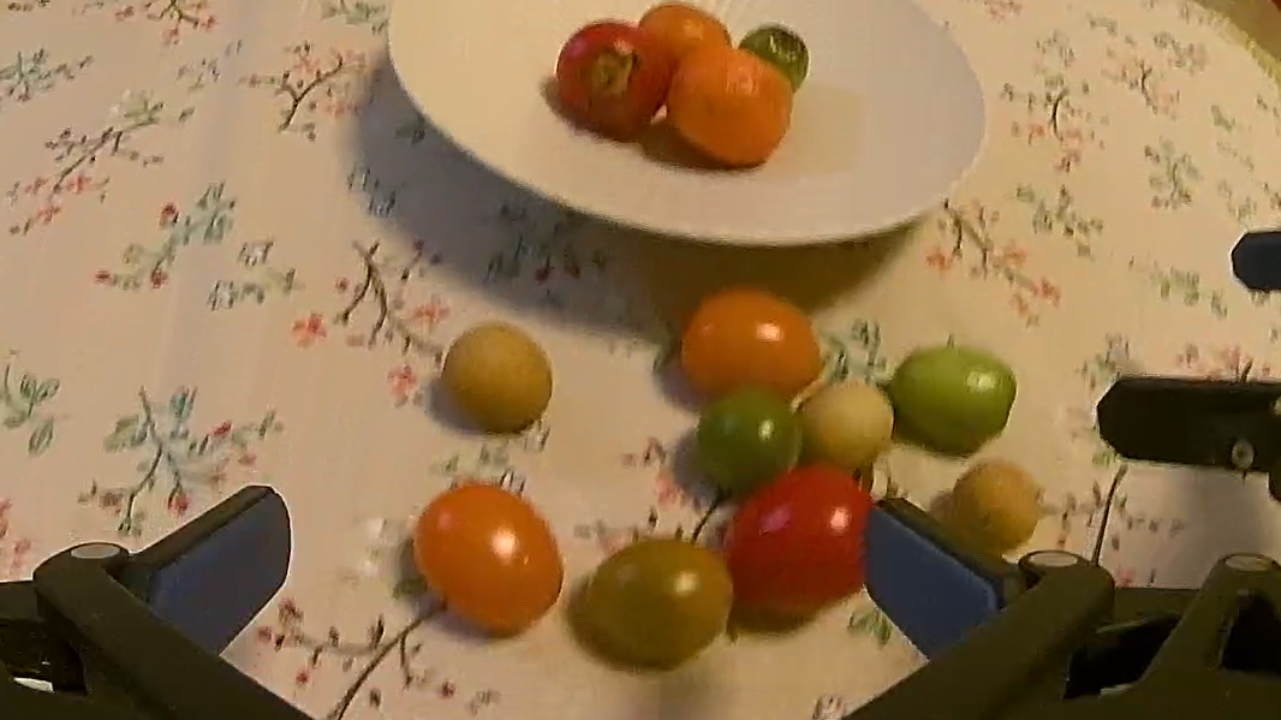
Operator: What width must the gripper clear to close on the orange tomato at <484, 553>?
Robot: 1.4 inches, roughly.
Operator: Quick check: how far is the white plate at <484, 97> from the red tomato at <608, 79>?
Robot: 1.6 inches or so.
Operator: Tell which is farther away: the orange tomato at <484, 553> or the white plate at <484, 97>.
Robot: The white plate is the more distant one.
